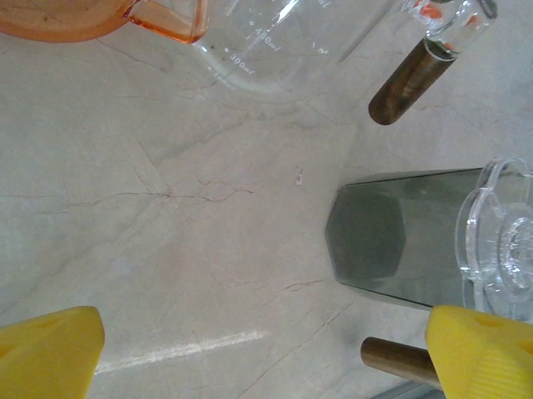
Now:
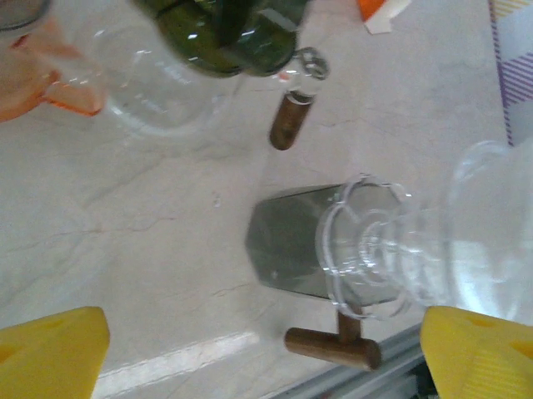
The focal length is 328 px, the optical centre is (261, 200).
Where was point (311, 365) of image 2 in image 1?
[382, 381]
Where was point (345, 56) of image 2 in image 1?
hidden
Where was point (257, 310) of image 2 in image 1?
[331, 312]
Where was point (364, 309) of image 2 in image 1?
hidden
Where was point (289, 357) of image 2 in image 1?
[359, 371]
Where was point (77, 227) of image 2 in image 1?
[146, 187]
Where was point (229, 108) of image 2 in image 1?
[320, 71]
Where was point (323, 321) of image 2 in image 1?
[396, 332]
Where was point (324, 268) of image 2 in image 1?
[462, 268]
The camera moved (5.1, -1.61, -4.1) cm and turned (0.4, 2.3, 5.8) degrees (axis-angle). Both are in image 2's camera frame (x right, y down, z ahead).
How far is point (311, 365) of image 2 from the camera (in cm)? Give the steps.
Same point in image 1: (382, 381)
Lens distortion: small
Corrected for the turn = (382, 381) rotated by (-0.4, -2.3, -5.8) degrees = (385, 369)
Disparity in x = 385 - 311 = 74 px
Pixels from centre = 385 - 261 = 124 px
Depth = (focal length * move right - pixels from centre * move ahead) / disparity = (328 * 5.1 - 124 * (-4.1)) / 74 = (1672.8 - (-508.4)) / 74 = 2181.2 / 74 = 29.5 cm
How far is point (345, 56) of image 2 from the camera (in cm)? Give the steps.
Same point in image 1: hidden, so can't triangulate
Estimated depth ≈ 36.4 cm
